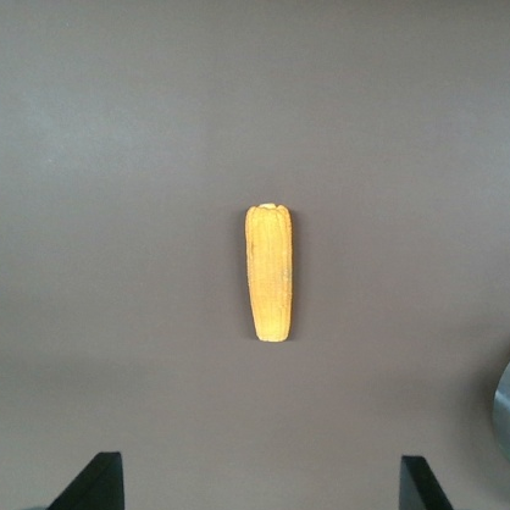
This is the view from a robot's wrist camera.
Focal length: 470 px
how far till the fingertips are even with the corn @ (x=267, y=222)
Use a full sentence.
Along the tool axis, the corn @ (x=267, y=222) sits beyond the tool tip by 36.1 centimeters.
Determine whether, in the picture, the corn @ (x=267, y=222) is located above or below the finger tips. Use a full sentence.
In the picture, the corn @ (x=267, y=222) is above the finger tips.
